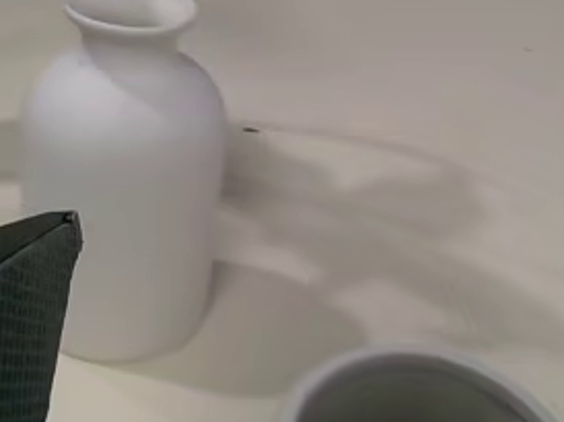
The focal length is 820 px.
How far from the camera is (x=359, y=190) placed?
1.483ft

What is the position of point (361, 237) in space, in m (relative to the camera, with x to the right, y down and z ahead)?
(0.041, 0.013, 0.420)

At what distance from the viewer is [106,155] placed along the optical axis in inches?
10.86

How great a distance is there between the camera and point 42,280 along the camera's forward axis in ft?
0.29

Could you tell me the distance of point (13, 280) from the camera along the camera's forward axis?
0.08 meters

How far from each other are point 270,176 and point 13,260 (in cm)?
37.0

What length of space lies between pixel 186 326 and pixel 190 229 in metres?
0.05

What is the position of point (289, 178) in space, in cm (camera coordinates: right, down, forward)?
(0.4, -1.9, 45.1)

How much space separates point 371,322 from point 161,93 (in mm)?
154

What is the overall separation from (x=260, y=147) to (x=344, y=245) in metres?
0.09

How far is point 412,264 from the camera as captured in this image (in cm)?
40.9

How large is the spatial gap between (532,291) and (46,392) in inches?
13.77

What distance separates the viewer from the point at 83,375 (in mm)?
328

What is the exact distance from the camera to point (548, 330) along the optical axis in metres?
0.38

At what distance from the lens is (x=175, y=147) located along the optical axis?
283 mm

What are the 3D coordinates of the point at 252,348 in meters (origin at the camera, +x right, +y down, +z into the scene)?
(-0.012, 0.058, 0.349)

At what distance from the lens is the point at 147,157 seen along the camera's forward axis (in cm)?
27.9
